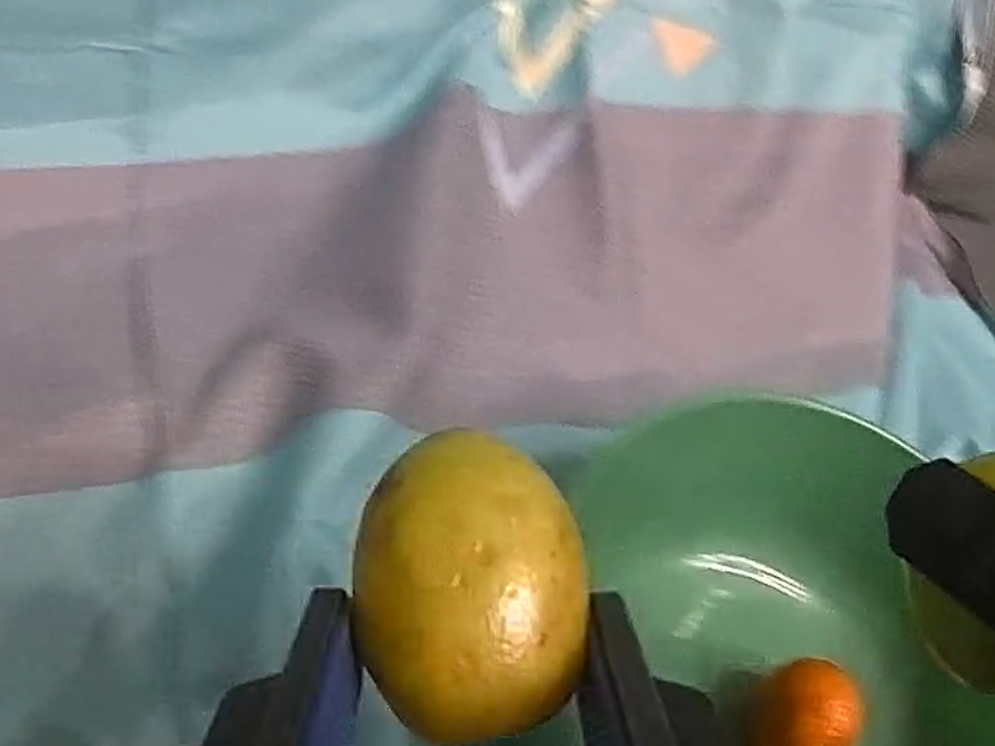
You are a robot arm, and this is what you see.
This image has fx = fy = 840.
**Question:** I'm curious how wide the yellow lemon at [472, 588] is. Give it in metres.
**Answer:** 0.031 m.

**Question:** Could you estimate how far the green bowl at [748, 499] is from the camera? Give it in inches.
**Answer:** 11.7 in.

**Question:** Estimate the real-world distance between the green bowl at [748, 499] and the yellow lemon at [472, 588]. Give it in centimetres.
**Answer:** 21.9 cm.

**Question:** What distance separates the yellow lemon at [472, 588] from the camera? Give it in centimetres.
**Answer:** 10.3 cm.

